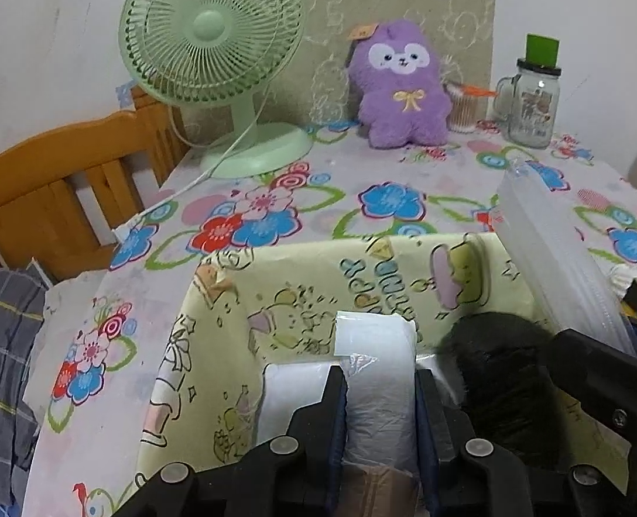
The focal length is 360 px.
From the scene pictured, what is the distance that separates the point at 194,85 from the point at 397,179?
266mm

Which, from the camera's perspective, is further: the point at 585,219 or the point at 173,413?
the point at 585,219

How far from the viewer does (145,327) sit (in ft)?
0.92

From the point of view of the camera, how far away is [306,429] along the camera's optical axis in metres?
0.09

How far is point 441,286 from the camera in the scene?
17.7 cm

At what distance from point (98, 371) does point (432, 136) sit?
49.5cm

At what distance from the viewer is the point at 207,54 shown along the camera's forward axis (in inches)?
13.16

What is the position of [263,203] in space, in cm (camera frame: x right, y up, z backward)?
(-6.5, 6.3, -41.1)

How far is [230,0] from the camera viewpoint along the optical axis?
11.84 inches

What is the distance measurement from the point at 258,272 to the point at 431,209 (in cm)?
24.3

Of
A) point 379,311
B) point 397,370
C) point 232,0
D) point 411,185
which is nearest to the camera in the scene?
point 397,370

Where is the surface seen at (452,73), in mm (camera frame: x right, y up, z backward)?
(224, 334, -548)

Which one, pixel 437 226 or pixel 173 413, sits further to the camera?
pixel 437 226

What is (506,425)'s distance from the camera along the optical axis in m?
0.15

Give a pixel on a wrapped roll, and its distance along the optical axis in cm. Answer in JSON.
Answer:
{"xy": [377, 397], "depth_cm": 9.8}

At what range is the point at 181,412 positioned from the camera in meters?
0.12

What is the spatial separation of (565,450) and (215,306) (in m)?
0.19

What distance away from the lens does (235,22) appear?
0.32 m
